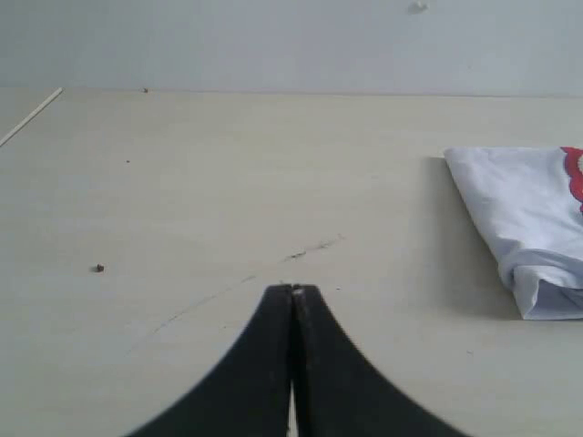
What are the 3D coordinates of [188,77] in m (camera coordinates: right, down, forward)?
(-0.151, -0.179, 0.667)

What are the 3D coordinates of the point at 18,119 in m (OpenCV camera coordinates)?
(-0.357, -0.104, 0.597)

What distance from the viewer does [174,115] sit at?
2.018 ft

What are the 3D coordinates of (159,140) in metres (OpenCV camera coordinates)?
(-0.160, -0.071, 0.555)

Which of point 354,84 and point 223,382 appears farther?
point 354,84

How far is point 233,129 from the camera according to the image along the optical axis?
0.581m

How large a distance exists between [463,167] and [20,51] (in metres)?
0.618

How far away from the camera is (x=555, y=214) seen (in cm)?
39.3

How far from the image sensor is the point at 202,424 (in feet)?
0.198

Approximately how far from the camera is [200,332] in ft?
1.057

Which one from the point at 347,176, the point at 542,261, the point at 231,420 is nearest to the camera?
the point at 231,420

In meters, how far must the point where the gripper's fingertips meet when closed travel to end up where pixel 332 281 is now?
0.247

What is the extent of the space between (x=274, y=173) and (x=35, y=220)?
0.782 ft

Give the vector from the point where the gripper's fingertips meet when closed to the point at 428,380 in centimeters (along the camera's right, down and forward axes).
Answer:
(8.8, 8.6, 17.3)

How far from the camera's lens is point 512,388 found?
28.8cm

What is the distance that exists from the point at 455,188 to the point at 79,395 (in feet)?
1.255

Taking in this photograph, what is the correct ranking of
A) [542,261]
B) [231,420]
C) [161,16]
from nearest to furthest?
[231,420] → [542,261] → [161,16]

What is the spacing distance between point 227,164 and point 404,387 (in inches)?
12.14

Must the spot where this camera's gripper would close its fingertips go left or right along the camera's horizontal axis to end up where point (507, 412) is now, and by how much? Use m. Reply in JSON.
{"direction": "right", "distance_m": 0.131}

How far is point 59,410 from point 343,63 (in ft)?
1.777

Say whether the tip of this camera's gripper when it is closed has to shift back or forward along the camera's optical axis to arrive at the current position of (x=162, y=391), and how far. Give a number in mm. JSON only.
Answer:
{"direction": "forward", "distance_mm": 166}

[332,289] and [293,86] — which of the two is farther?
[293,86]

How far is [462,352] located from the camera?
0.309m

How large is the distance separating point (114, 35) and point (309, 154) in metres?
0.334

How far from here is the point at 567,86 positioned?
665 millimetres

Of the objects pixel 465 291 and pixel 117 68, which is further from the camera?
pixel 117 68

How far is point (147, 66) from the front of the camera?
657 millimetres
